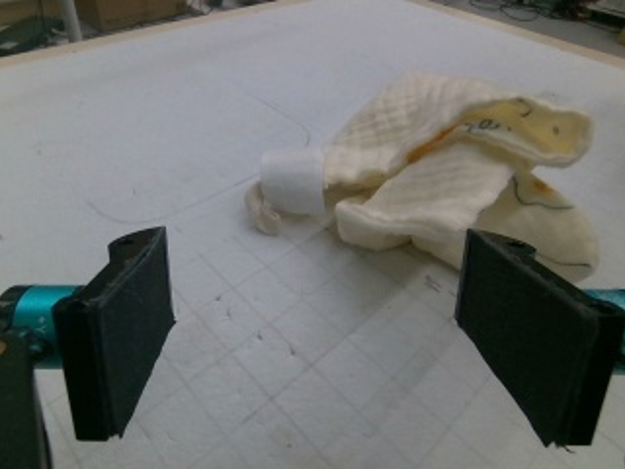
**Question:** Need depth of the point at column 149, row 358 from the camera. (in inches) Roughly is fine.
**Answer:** 3 inches

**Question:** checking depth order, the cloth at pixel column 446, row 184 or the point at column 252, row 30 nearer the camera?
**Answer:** the cloth at pixel column 446, row 184

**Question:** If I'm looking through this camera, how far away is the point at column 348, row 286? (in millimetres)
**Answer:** 189 millimetres

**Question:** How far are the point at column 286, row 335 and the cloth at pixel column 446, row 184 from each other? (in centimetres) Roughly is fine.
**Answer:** 9 centimetres

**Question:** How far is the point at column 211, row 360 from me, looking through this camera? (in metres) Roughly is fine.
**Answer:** 0.15 metres

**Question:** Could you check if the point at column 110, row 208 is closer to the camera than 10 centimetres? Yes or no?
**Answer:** no

